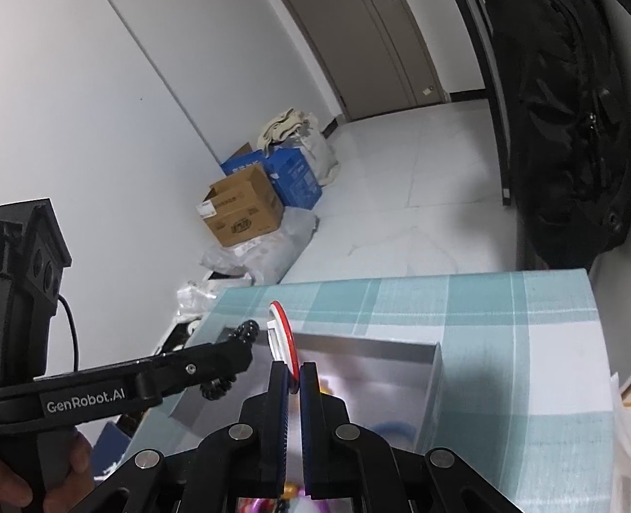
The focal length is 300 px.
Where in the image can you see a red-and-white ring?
[283, 337]

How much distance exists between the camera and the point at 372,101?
87.00 inches

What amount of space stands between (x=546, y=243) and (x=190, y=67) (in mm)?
1511

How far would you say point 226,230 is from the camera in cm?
115.2

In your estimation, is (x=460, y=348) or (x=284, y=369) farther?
(x=460, y=348)

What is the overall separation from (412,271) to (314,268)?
35.9 cm

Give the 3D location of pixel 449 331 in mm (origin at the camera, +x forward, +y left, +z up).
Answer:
(228, -111, -59)

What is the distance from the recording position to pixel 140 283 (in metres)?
0.953

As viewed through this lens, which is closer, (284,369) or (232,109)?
(284,369)

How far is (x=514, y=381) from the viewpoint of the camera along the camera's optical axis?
0.554 feet

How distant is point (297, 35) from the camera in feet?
6.332

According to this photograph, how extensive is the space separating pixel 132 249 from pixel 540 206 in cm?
112.5

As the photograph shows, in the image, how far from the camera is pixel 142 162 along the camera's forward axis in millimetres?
975

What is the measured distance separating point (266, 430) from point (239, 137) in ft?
5.122

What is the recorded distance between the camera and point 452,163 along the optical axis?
4.151 ft

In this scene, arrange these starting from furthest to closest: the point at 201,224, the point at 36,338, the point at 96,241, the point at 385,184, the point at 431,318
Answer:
the point at 385,184
the point at 201,224
the point at 96,241
the point at 431,318
the point at 36,338

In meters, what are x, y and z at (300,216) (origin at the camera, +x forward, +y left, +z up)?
(1.229, 0.058, 0.162)

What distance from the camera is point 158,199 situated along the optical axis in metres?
1.032
